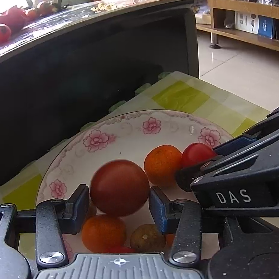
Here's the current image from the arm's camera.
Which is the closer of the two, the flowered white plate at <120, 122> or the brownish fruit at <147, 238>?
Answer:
the brownish fruit
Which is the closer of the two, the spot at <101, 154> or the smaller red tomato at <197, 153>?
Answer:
the smaller red tomato at <197, 153>
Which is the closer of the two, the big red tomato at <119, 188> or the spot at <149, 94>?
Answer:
the big red tomato at <119, 188>
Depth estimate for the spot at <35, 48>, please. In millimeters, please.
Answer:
189 millimeters
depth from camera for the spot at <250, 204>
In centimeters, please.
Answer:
7.5 centimeters
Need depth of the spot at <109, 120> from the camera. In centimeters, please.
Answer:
23.7 centimeters
